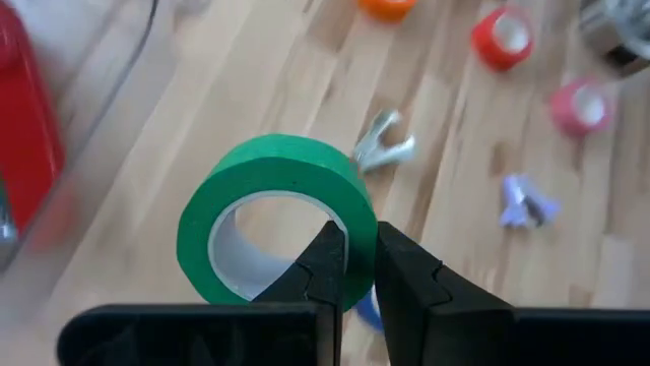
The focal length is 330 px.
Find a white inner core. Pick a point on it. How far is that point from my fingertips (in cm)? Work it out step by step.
Where the fingertips would meet: pixel (357, 243), depth ≈ 11.0 cm
White inner core: pixel (511, 31), depth ≈ 36.2 cm
Forward = object depth - fingertip depth = 36.2 - 11.0 = 25.2 cm
Right of the fingertips ≈ 19.5 cm
Down from the fingertips ≈ -19.1 cm
Total distance = √(forward² + right² + down²) = √(25.2² + 19.5² + (-19.1)²) = 37.1 cm
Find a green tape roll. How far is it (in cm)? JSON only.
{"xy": [280, 164], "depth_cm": 8.7}
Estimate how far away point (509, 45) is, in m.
0.360
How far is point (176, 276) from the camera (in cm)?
23.9
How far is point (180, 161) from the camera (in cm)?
25.5
